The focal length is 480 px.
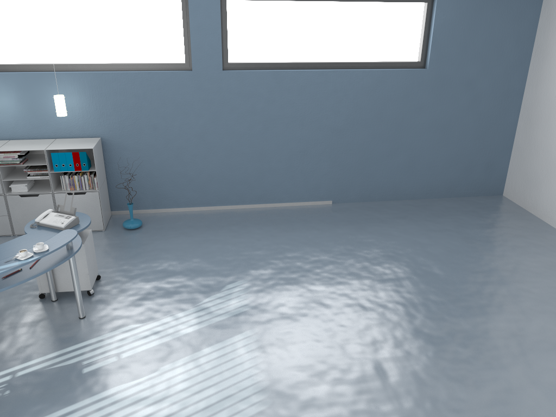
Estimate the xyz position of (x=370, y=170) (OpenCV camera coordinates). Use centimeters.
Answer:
(141, -58, 732)

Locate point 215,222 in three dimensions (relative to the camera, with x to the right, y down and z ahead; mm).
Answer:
(-878, 202, 6745)

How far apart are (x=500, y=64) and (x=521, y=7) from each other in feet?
2.57

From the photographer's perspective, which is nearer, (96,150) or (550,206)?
(96,150)

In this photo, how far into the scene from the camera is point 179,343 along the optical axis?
4.35 metres

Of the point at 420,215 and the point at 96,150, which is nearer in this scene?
the point at 96,150

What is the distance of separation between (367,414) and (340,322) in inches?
44.9

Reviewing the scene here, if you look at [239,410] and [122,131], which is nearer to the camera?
[239,410]

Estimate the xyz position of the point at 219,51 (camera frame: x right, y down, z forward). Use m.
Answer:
(-0.77, -2.06, 6.33)

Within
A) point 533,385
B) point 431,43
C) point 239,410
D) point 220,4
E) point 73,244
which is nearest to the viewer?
point 239,410

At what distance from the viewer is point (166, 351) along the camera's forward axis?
4244mm

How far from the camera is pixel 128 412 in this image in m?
3.60

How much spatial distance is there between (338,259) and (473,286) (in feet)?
5.01

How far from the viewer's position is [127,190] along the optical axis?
6.87m

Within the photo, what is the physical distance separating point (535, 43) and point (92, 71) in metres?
6.16

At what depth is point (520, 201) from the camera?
7.42 meters

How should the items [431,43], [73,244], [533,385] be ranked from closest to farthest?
[533,385] → [73,244] → [431,43]

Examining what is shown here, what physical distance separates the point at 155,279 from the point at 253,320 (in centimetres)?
133

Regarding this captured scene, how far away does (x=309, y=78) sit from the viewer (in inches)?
262

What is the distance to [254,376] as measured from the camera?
3977 mm

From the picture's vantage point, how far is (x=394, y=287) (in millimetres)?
5249

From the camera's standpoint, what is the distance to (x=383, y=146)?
7.21 metres

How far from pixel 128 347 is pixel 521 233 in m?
5.23
